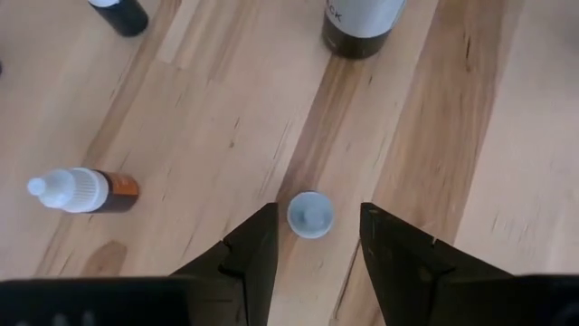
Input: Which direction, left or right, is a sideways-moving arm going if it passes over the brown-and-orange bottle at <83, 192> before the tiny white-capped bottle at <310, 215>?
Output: Right.
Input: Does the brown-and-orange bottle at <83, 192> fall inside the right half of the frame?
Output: No.
